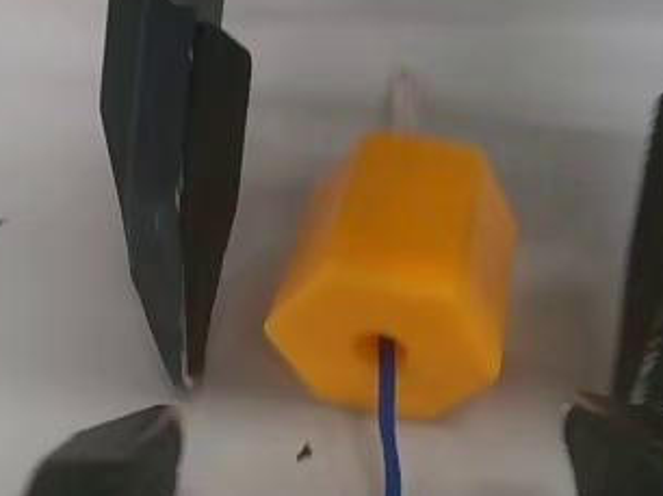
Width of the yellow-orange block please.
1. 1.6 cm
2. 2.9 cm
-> 2.
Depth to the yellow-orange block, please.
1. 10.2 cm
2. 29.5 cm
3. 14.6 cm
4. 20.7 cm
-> 1.
